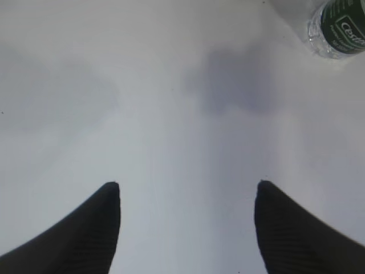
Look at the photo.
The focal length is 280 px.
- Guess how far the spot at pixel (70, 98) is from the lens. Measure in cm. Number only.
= 27.4
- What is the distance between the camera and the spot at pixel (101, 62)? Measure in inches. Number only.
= 10.9
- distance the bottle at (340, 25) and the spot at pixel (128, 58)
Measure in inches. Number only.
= 7.6
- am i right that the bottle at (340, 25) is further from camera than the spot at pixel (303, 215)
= Yes
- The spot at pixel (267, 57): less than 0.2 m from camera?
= No
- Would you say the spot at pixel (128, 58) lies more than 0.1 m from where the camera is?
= Yes
